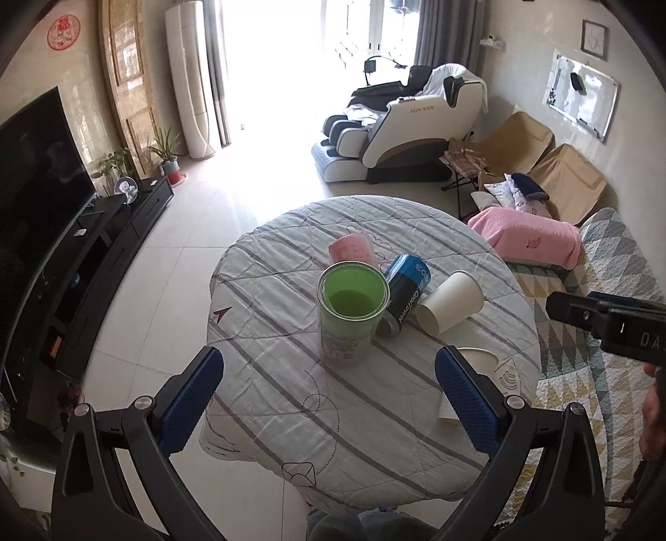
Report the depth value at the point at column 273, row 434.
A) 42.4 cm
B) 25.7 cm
B)
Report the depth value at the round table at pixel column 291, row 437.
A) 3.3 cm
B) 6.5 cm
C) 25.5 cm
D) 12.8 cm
C)
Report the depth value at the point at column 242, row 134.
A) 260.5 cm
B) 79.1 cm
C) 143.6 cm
A)
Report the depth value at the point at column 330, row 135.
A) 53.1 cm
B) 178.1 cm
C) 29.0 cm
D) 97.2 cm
B)
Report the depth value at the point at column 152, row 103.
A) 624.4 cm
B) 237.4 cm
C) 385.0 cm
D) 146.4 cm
D)
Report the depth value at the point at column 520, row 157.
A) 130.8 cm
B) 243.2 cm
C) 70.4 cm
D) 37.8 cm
A)
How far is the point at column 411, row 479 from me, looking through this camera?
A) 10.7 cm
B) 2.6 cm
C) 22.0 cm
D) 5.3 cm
C)
